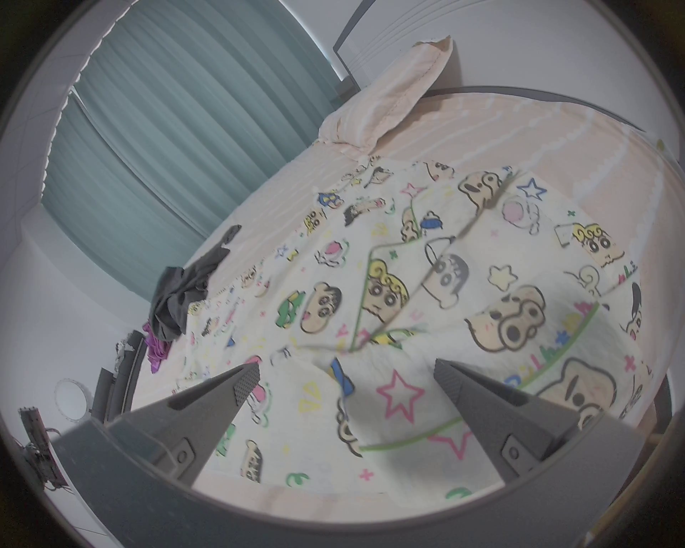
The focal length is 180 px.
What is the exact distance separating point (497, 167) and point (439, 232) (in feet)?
0.474

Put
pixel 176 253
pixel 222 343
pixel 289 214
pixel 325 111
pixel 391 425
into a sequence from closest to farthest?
pixel 391 425, pixel 222 343, pixel 289 214, pixel 325 111, pixel 176 253

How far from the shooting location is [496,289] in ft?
0.337

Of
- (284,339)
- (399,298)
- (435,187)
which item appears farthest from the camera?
(284,339)

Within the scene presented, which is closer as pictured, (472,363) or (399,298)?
(472,363)

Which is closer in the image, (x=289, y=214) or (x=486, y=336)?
(x=486, y=336)

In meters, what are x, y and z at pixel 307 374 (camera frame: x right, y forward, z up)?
(-0.026, 0.128, -0.076)

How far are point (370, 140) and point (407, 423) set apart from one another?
0.497 meters

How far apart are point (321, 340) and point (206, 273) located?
0.545m

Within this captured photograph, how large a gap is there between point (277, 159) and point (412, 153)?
1378mm

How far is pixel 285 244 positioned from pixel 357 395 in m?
0.260

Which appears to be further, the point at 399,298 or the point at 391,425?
the point at 399,298

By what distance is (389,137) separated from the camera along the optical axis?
0.382 meters

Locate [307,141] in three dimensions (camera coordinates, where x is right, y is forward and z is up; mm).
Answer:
(-278, 1274, 1067)

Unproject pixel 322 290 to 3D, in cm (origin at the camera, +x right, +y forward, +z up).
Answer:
(-2.0, 18.6, -1.7)

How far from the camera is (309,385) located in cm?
12.1

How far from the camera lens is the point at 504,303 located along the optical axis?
8.4cm

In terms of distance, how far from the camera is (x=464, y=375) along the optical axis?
0.213 ft

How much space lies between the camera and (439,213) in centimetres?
14.7

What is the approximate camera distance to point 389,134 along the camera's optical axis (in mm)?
393

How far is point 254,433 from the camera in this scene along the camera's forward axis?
12.2 centimetres

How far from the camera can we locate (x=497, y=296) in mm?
100

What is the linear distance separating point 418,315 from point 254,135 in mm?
1632
